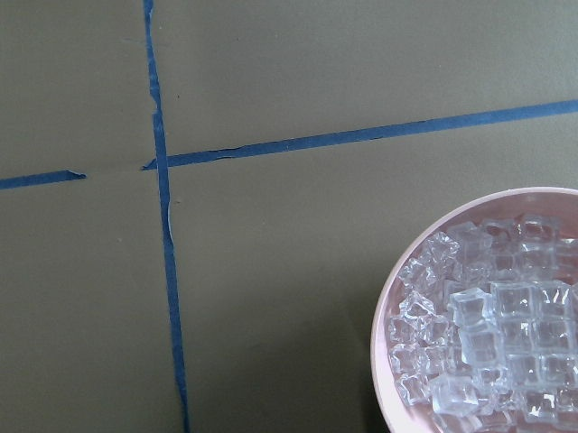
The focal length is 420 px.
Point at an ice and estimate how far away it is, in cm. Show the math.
Position in the image: (454, 397)
Edges: (432, 398), (474, 392)
Size in pixels = √((474 - 432)² + (398 - 392)²) = 42 px
Physical size ≈ 2.9 cm
Distance from the camera = focal length · physical size / size in pixels = 420 · 2.9 / 42 = 29.0 cm
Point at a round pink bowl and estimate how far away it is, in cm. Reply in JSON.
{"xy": [543, 200], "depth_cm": 26.7}
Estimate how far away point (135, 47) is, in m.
0.388
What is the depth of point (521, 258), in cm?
29.3
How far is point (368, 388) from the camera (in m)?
0.353
